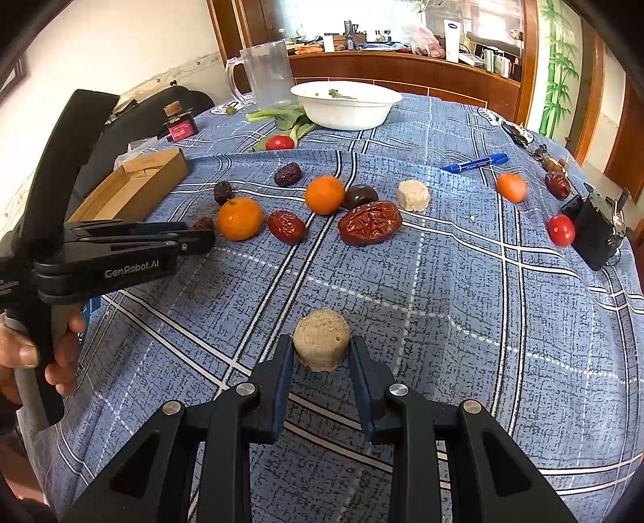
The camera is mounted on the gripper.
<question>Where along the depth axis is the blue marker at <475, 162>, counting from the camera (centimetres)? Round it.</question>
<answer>22 cm</answer>
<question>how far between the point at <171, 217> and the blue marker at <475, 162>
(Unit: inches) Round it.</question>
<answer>13 in</answer>
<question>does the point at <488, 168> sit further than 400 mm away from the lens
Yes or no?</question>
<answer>No</answer>
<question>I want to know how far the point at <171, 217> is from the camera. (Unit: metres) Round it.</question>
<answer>0.23 m</answer>
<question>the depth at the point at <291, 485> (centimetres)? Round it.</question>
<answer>9 cm</answer>
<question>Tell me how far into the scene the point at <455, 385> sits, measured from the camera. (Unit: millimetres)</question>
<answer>107 mm</answer>
